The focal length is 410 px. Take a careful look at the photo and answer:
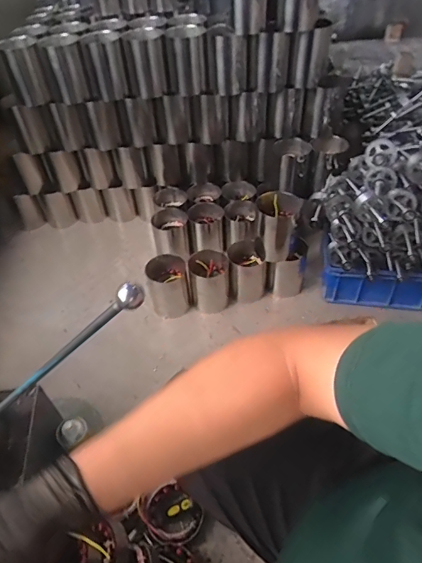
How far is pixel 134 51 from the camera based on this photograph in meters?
1.19

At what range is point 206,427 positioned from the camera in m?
0.37

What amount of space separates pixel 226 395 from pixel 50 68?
3.969 ft

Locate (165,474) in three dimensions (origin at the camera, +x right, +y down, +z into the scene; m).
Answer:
(-0.040, 0.171, 0.362)

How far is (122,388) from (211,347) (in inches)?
10.60

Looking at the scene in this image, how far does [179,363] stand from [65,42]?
995mm

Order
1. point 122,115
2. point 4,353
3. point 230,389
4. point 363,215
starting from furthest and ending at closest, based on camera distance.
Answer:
point 122,115, point 4,353, point 363,215, point 230,389

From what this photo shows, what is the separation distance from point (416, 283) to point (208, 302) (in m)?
0.59

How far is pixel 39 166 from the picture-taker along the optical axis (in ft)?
4.67

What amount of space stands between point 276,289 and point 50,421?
2.439 feet

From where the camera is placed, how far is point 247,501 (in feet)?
1.68

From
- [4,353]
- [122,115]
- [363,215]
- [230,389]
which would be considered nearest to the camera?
[230,389]

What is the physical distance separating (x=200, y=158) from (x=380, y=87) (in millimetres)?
796

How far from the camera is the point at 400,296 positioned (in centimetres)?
118.4

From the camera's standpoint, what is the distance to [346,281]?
1.22 metres

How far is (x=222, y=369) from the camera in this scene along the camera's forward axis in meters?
0.38

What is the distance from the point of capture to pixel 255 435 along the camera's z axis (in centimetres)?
38.5

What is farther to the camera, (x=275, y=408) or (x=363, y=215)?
(x=363, y=215)

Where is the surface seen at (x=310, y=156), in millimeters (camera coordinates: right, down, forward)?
(330, -413, 1355)

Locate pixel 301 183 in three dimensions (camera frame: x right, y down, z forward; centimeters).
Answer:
(31.6, -34.5, 143.5)

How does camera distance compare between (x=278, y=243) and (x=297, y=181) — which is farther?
(x=297, y=181)

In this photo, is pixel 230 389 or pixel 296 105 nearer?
pixel 230 389

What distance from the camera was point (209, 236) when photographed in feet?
4.66
